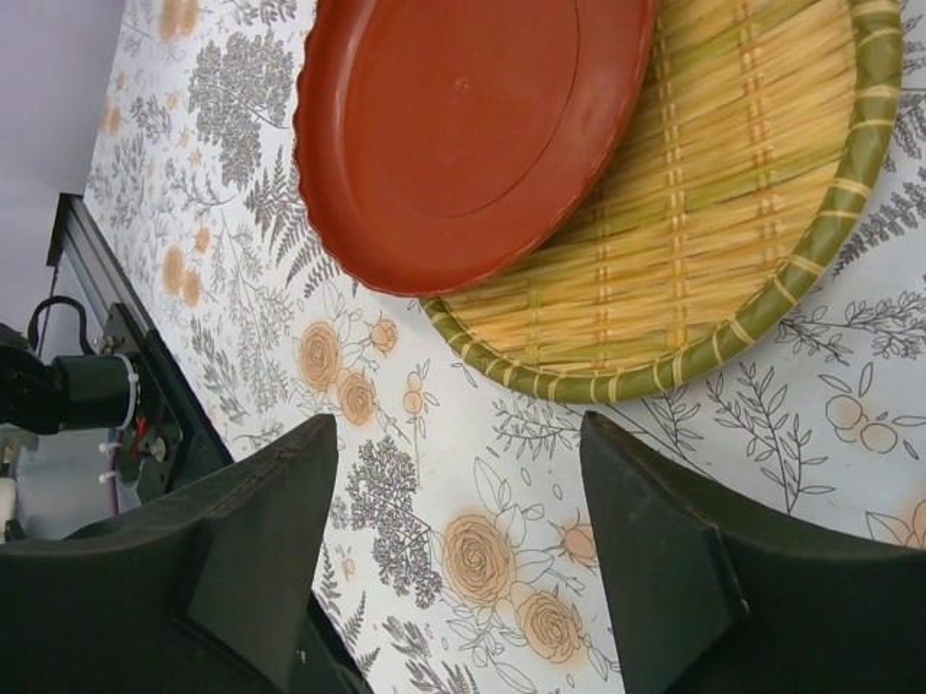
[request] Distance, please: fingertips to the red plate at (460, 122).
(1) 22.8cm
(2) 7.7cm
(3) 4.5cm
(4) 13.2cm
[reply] (4) 13.2cm
